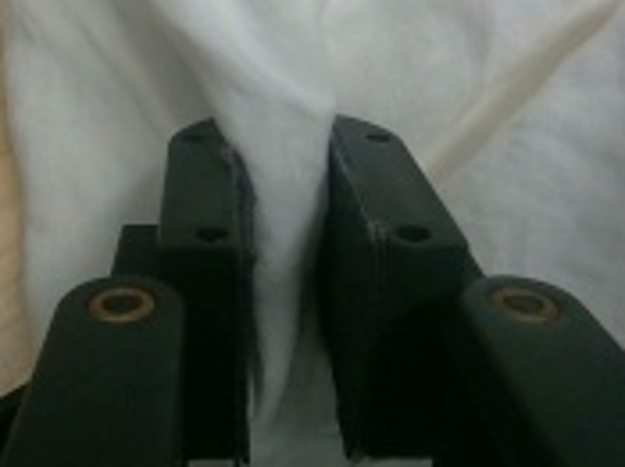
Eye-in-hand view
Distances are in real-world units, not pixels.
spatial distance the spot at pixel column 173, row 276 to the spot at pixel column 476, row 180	59 mm
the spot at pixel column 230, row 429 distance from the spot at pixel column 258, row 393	8 mm
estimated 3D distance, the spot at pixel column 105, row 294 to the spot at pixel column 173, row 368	13 mm
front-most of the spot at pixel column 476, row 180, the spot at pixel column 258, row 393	The spot at pixel column 258, row 393
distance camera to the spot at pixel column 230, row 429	80 mm
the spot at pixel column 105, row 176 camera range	105 mm
